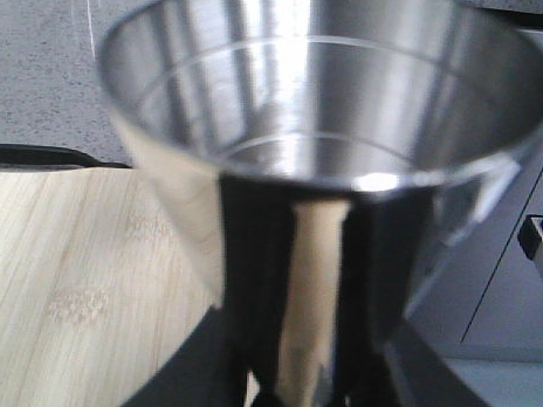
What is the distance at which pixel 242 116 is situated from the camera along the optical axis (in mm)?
112

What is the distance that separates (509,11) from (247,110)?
0.71m

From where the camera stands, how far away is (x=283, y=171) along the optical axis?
11.3cm

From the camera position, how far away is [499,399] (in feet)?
4.14

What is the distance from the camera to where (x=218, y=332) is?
87mm

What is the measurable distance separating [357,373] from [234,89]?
2.17 inches

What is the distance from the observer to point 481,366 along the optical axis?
4.334 feet

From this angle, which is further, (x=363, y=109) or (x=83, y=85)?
(x=83, y=85)

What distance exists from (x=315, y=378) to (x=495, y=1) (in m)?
0.74

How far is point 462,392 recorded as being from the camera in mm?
72

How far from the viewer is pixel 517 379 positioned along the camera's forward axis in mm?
1307

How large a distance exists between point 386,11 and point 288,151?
34 mm

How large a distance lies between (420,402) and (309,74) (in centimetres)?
6.5

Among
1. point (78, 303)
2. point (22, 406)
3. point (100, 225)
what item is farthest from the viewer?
point (100, 225)

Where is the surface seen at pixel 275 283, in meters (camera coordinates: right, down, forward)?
(0.000, 0.008, 0.062)

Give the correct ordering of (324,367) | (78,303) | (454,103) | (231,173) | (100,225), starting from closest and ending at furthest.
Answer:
1. (231,173)
2. (324,367)
3. (454,103)
4. (78,303)
5. (100,225)

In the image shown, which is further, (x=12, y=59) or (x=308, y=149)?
(x=12, y=59)

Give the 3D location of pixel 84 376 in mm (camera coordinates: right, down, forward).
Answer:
(-61, 56, 200)

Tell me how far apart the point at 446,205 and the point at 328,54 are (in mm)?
62

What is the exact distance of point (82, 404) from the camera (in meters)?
0.19

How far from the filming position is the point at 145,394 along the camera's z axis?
2.84 inches

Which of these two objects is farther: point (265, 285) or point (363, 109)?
point (363, 109)

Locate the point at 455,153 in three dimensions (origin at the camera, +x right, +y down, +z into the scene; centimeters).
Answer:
(3.3, -0.9, 10.2)
